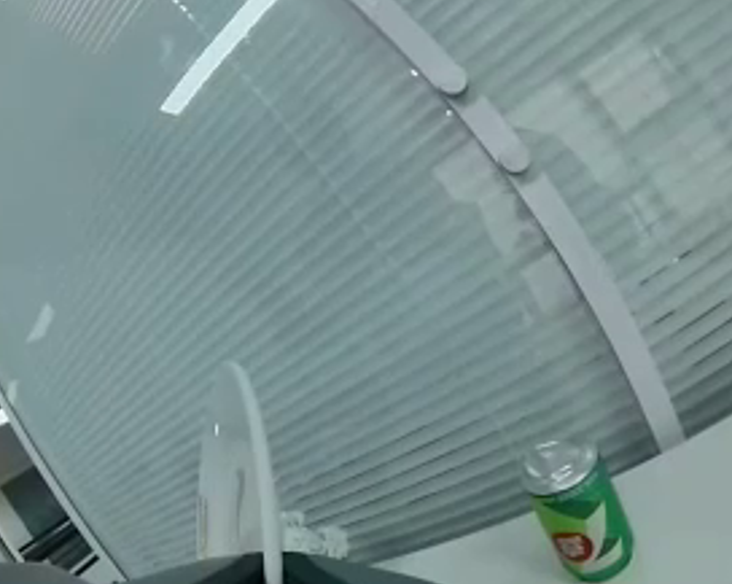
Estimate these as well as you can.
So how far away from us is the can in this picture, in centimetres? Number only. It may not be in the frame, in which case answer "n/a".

25.9

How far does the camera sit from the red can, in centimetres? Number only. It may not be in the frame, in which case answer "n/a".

n/a

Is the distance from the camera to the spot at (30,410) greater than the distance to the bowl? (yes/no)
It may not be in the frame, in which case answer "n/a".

n/a

